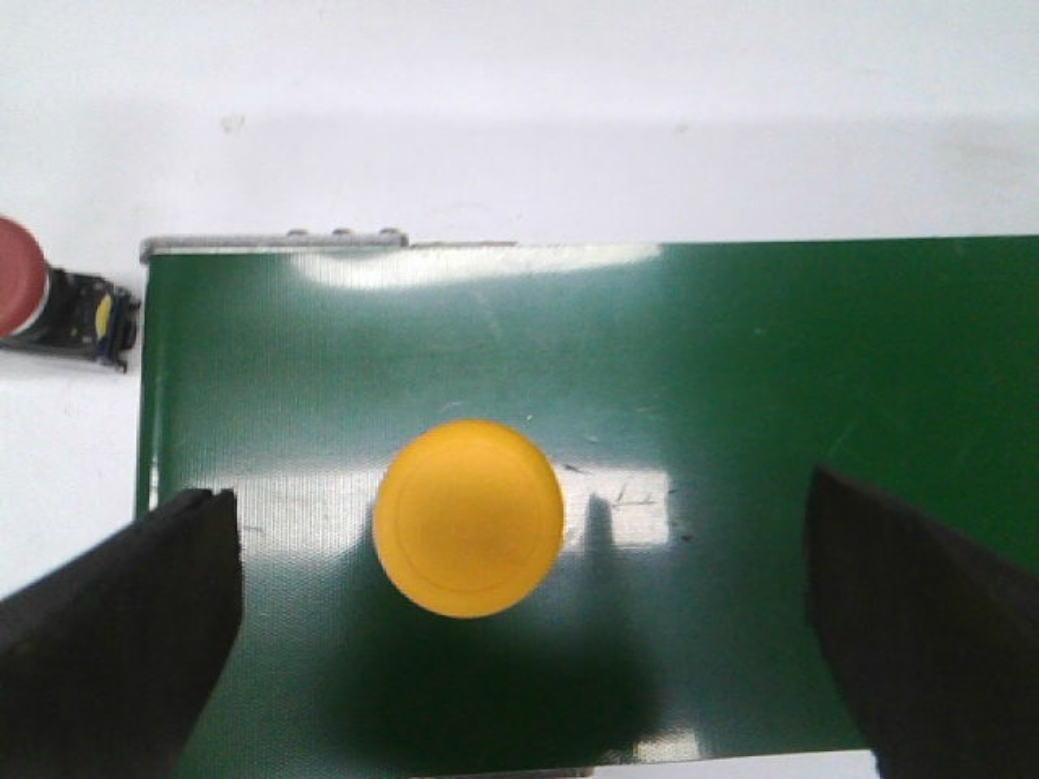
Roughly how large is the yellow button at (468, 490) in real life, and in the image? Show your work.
True size ≈ 3.8 cm
Endpoints: (468, 421), (468, 617)
Size in the image = 617 - 421 = 196 px
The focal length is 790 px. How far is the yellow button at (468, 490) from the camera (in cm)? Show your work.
Distance = focal length × true size / size in the image = 790 × 3.8 / 196 = 15.3 cm
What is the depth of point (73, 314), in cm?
26.2
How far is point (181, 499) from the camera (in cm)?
9.4
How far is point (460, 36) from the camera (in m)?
0.33
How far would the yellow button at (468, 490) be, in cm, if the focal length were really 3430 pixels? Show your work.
Distance = focal length × true size / size in the image = 3430 × 3.8 / 196 = 66.5 cm
